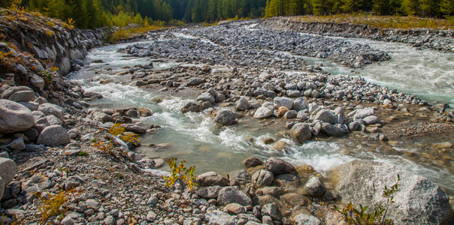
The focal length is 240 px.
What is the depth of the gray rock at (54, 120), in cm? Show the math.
Endpoints: (46, 120), (62, 121)
Actual span ≈ 35.1 cm
Apparent span = √((62 - 46)² + (121 - 120)²) = 16 px
Depth = focal length · actual span / apparent span = 240 · 35.1 / 16 = 526.5 cm
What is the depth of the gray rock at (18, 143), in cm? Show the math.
Endpoints: (8, 145), (25, 145)
Actual span ≈ 31.4 cm
Apparent span = 25 - 8 = 17 px
Depth = focal length · actual span / apparent span = 240 · 31.4 / 17 = 443.3 cm
